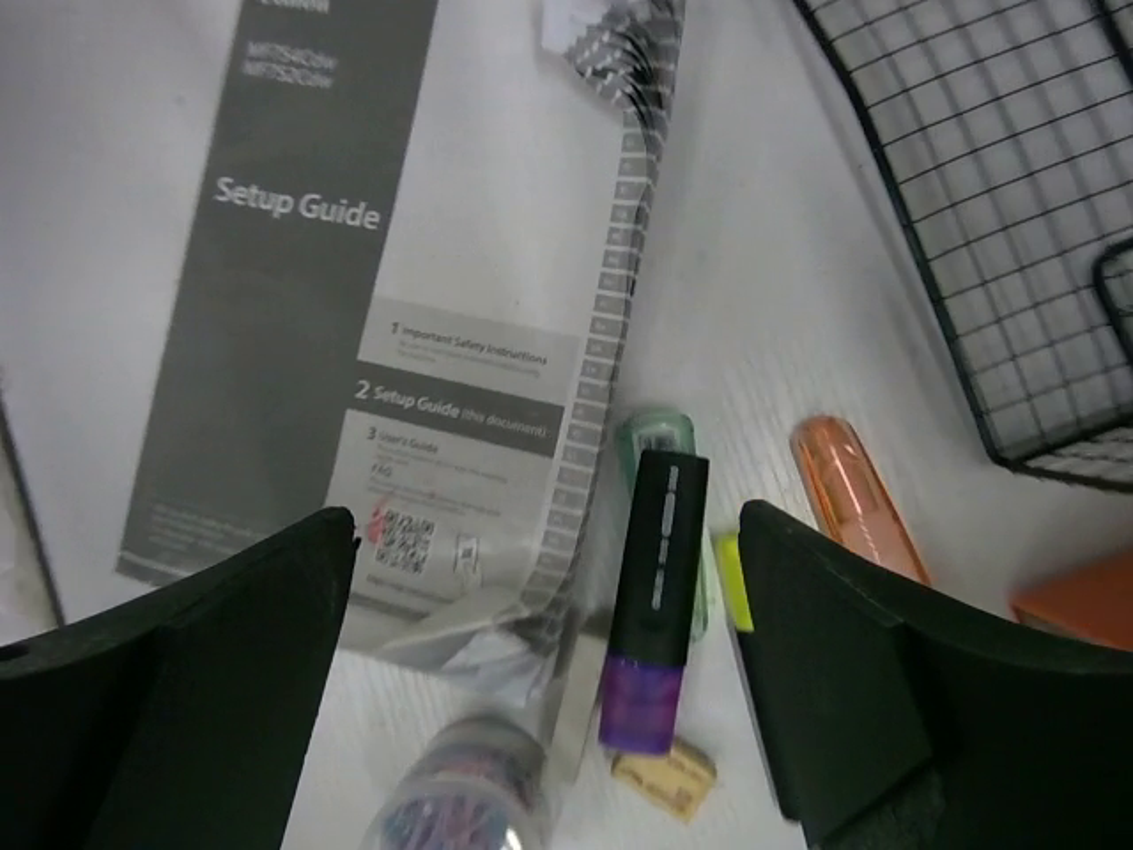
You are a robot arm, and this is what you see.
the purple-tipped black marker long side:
104 millimetres
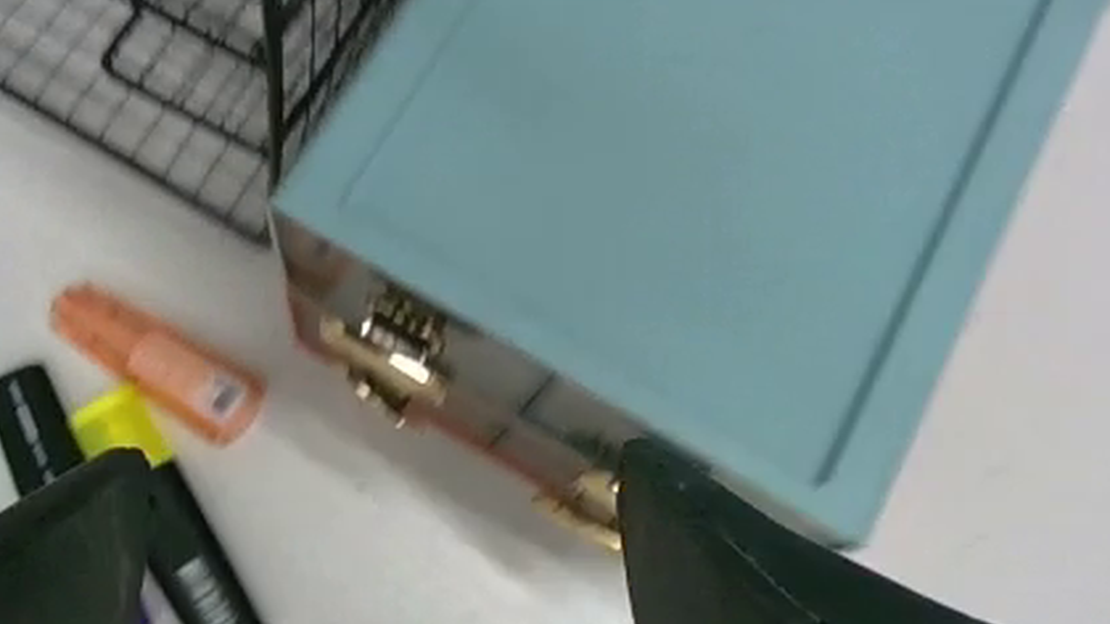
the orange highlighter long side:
85 millimetres
